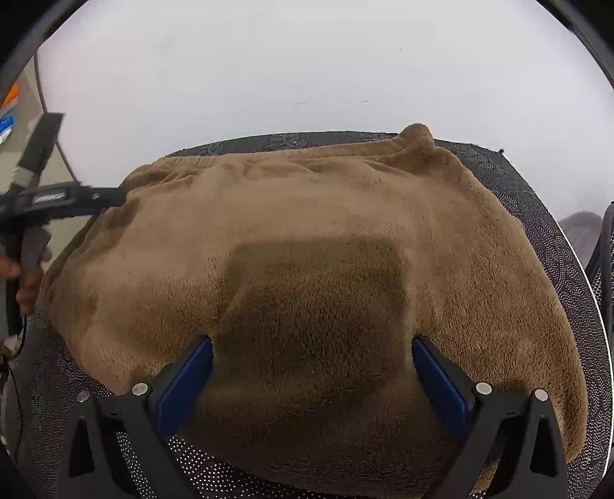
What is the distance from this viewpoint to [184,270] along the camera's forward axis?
12.4 centimetres

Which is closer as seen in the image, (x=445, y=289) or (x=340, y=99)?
(x=445, y=289)

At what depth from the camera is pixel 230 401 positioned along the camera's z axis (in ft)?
0.287

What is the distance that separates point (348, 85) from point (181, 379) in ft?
1.507

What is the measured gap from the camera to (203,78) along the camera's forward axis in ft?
1.109

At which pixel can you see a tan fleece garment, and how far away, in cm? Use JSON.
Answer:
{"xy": [307, 215], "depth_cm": 14.3}

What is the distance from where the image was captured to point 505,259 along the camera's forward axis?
111 mm

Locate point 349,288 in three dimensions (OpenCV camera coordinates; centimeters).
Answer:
(1.8, 1.2, 10.9)

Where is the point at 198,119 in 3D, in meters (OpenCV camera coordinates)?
(-0.248, -0.317, 0.413)

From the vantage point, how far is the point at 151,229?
0.507 feet

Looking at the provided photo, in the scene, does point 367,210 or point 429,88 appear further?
point 429,88

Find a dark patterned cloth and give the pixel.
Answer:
[537, 215]

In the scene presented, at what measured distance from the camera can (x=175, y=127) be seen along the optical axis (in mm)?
425

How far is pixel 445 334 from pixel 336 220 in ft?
0.287

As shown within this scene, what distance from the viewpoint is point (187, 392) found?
73 mm

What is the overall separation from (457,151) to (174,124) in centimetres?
59.1

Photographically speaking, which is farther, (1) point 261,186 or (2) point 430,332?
(1) point 261,186

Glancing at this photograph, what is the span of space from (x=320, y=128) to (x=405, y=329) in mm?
443

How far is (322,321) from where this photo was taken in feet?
0.332
